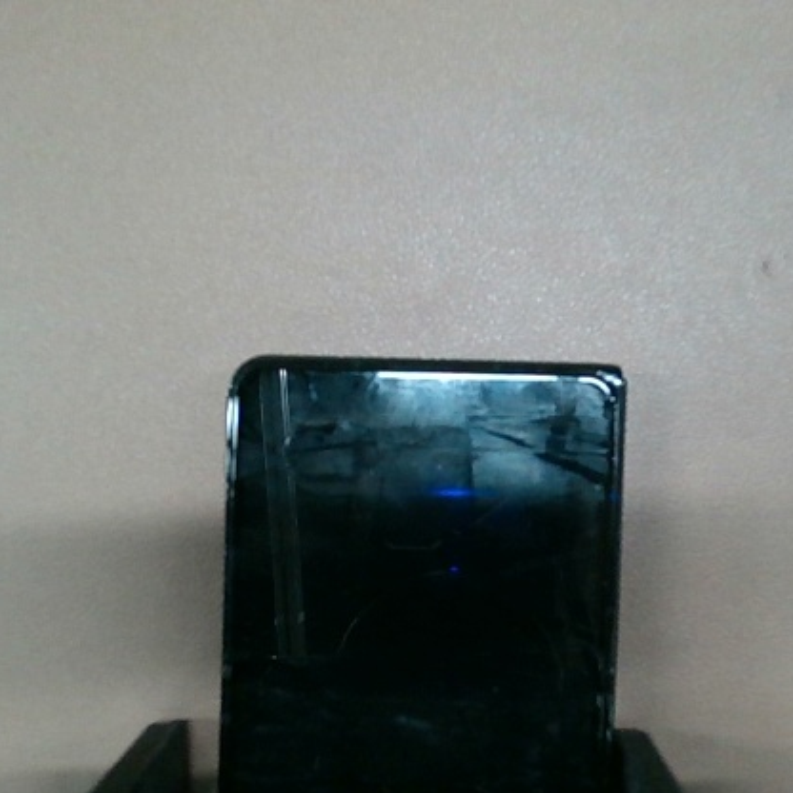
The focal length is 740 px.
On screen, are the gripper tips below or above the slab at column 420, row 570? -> below
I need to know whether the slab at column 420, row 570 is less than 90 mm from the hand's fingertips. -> yes
